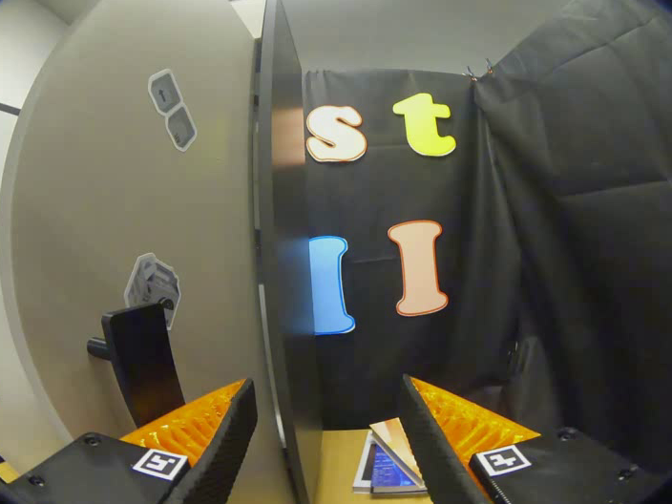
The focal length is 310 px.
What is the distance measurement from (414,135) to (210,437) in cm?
97.1

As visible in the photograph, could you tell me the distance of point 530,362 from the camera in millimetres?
734

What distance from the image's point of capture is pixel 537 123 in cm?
60.3

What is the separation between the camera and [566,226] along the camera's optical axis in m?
0.570

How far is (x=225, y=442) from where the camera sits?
83 millimetres

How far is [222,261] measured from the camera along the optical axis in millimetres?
227

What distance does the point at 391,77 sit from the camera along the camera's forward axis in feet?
2.926

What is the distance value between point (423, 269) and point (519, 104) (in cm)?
63.6

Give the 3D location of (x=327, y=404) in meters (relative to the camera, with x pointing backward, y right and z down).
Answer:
(-0.801, -0.020, 0.515)

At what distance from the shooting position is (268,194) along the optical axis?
0.938 ft

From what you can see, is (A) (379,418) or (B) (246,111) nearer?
(B) (246,111)

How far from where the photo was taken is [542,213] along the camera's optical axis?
0.660 meters

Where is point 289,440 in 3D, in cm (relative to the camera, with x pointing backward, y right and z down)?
(-29.3, -5.3, 25.4)

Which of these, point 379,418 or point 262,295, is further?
point 379,418

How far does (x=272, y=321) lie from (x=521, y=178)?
0.807 metres

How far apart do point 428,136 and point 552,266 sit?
22.64 inches

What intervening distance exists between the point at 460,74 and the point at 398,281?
92.2 centimetres

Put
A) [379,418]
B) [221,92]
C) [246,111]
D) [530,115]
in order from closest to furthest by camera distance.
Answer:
1. [221,92]
2. [246,111]
3. [530,115]
4. [379,418]

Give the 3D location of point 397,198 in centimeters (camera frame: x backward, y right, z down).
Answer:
(-83.9, 17.6, -17.4)

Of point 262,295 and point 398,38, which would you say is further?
point 398,38

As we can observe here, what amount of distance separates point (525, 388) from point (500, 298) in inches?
13.59

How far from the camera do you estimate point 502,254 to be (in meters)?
0.820

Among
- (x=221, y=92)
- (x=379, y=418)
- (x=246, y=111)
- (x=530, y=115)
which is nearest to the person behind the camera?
(x=221, y=92)
